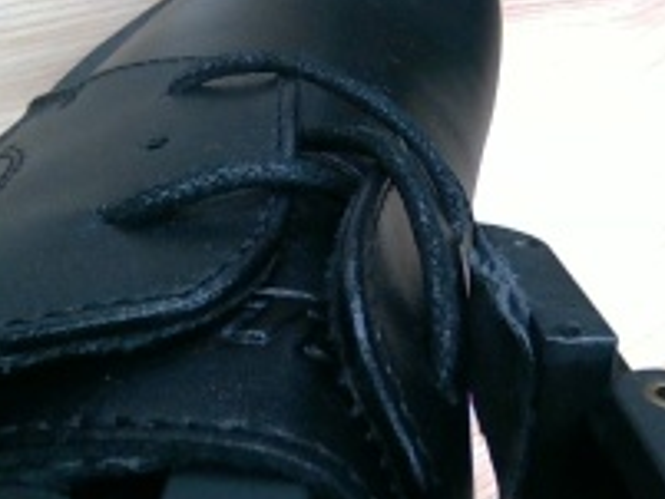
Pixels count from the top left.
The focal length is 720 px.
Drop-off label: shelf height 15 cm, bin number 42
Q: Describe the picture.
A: A blurry close-up shows a dark leather shoe with laces and stitched edges, next to black mechanical parts on the right.
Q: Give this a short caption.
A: Close-up of a black laced shoe
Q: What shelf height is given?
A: 15 cm
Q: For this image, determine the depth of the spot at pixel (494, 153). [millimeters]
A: roughly 216 mm
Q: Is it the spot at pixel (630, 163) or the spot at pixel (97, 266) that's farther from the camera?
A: the spot at pixel (630, 163)
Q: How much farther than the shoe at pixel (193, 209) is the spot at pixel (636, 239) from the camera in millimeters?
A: roughly 131 mm
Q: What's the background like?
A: It is a pale, very bright surface with faint streaks that look like light wood grain.
